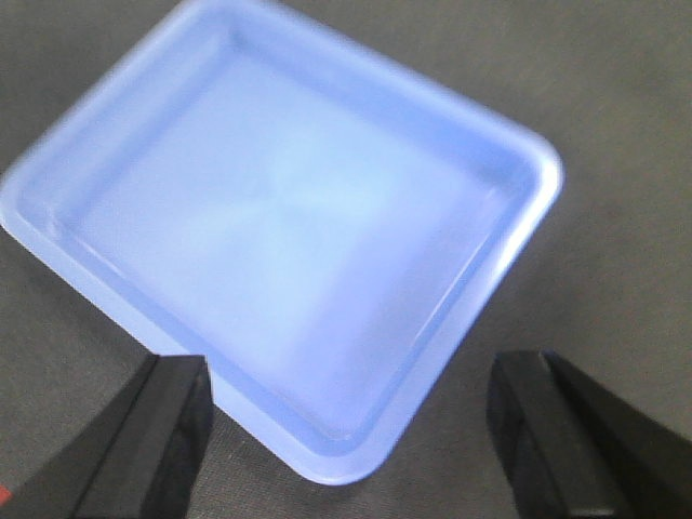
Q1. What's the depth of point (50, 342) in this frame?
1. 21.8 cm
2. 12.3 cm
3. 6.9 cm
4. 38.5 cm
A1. 4

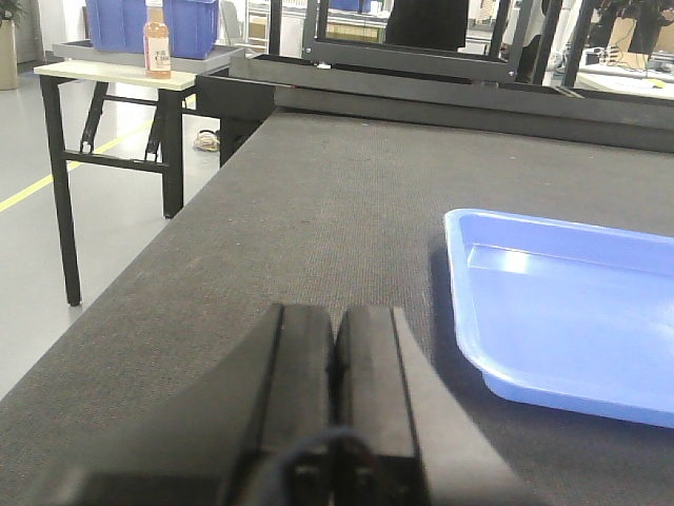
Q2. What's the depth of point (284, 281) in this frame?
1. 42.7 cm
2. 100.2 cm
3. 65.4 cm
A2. 1

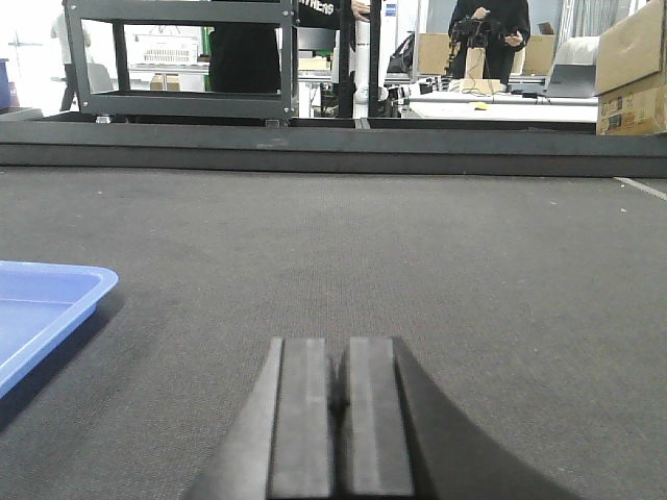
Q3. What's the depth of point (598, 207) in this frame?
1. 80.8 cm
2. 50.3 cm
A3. 1

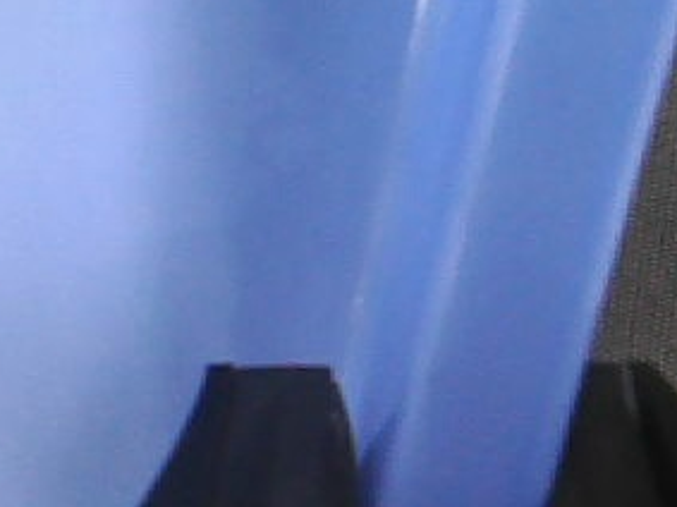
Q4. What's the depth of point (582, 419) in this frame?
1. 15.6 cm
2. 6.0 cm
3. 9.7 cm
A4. 3

